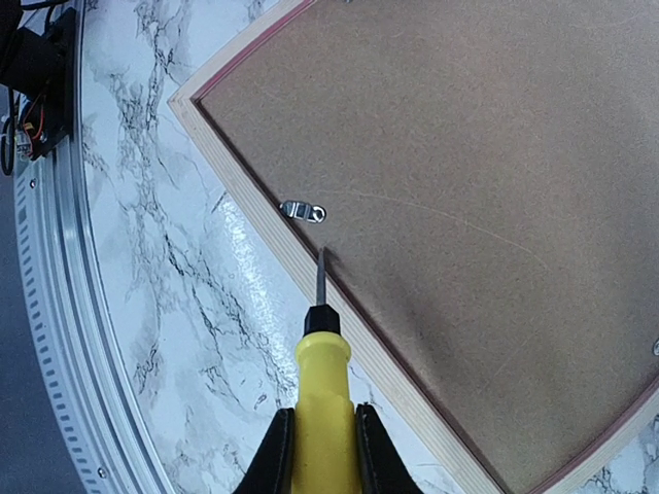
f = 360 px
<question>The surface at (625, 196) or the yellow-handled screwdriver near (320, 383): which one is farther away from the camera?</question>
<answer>the surface at (625, 196)</answer>
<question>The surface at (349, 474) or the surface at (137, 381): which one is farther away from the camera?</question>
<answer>the surface at (137, 381)</answer>
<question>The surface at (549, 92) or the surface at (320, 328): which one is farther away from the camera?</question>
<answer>the surface at (549, 92)</answer>
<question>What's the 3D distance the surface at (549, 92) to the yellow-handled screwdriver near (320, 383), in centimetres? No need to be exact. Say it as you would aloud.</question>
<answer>eighteen centimetres</answer>
